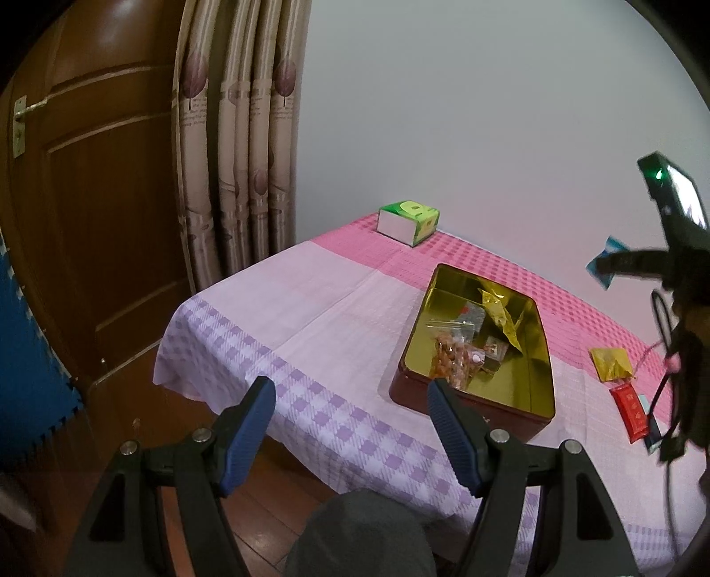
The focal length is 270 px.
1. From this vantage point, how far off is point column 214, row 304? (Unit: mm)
345mm
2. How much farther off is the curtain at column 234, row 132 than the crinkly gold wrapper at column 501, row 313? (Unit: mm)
282mm
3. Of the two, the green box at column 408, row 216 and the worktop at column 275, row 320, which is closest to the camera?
The worktop
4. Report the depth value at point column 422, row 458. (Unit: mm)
215mm
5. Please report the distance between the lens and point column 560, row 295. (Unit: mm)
495mm
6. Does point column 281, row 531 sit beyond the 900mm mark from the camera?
No
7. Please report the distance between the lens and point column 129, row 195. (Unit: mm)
555mm
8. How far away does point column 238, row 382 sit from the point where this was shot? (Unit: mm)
275mm
